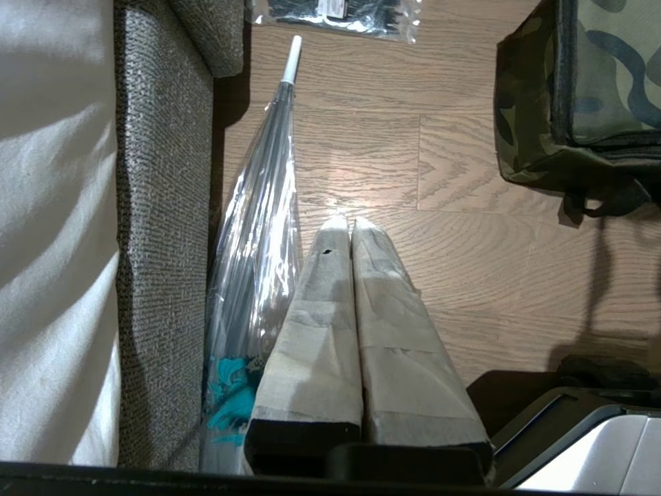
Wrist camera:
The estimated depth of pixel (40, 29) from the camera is 192 mm.
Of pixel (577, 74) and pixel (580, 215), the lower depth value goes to pixel (577, 74).
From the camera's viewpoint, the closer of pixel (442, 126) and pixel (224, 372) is pixel (224, 372).
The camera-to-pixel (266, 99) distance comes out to 630 mm.
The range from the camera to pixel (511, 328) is 623 mm.
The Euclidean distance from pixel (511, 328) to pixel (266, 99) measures 464 mm.
